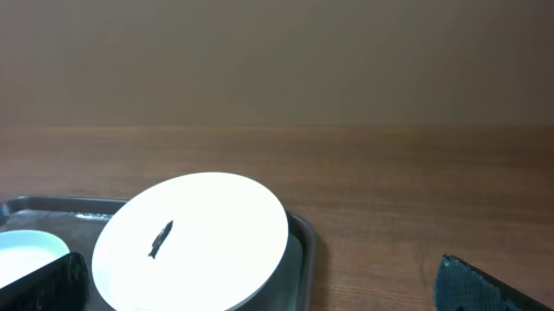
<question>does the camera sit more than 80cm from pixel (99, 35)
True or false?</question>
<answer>false</answer>
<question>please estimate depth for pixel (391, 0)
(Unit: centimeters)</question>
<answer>49.8cm, roughly.</answer>
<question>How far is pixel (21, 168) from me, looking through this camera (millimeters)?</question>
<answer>It's 547mm away.</answer>
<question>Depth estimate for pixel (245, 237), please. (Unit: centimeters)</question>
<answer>I'd estimate 36.0cm.</answer>
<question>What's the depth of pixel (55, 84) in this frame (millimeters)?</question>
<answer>Looks like 644mm.</answer>
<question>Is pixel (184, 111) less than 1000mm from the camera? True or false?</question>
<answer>true</answer>
